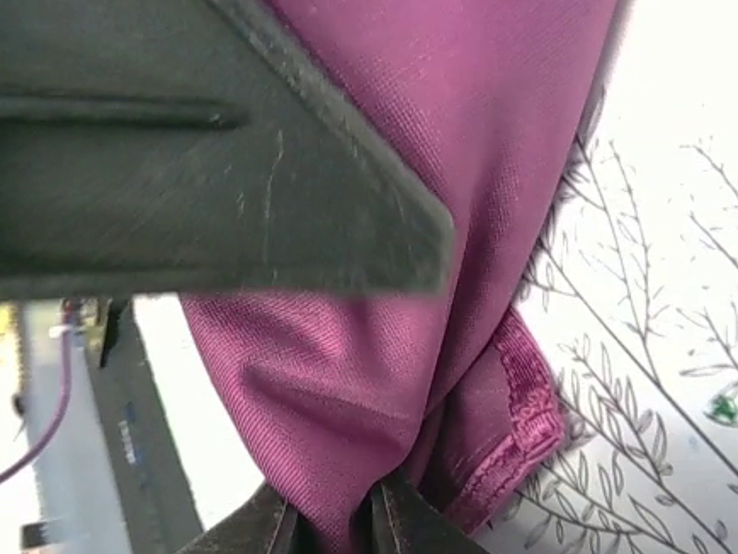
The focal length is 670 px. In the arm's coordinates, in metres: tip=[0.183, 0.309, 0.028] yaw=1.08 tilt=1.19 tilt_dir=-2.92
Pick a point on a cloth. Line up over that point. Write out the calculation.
Cloth: at (468, 56)
Spot straight below the gripper: (398, 452)
Offset right in the image ≈ 0.050 m
Offset up in the image ≈ 0.070 m
Image right, in the arm's axes = (cos(yaw), sin(yaw)) = (cos(1.08), sin(1.08)) = (0.471, 0.882)
Image up, in the arm's axes = (-sin(yaw), cos(yaw)) = (-0.882, 0.471)
Move = offset right × image right + offset up × image up = 0.050 × (0.471, 0.882) + 0.070 × (-0.882, 0.471) = (-0.038, 0.077) m
Target = tip + move = (0.183, 0.309) + (-0.038, 0.077) = (0.145, 0.386) m
Length of the move = √((-0.038)² + 0.077²) = 0.086 m
Lined up before the move (within 0.02 m)? 0.086 ≥ 0.02, so no
